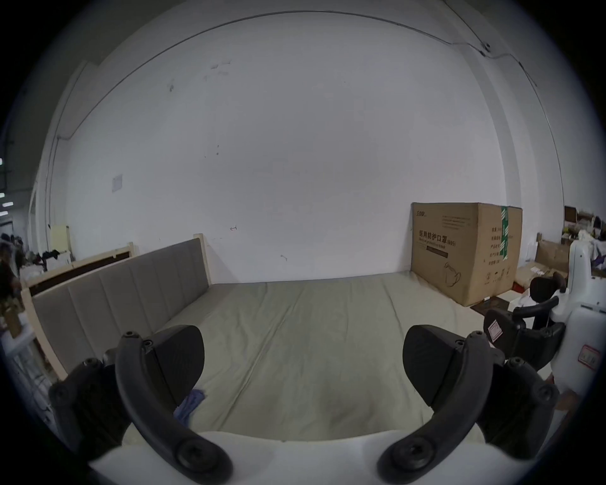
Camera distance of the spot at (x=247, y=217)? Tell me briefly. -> Around 1141 mm.
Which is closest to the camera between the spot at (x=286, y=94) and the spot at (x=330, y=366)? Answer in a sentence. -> The spot at (x=330, y=366) is nearer the lens.
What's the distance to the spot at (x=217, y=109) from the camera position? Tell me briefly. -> 983 mm or so.
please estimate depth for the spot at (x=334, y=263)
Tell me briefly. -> 1185 mm or so.
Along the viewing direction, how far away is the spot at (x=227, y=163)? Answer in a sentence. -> I'd estimate 1069 mm.
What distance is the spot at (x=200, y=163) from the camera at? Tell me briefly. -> Roughly 1063 mm.
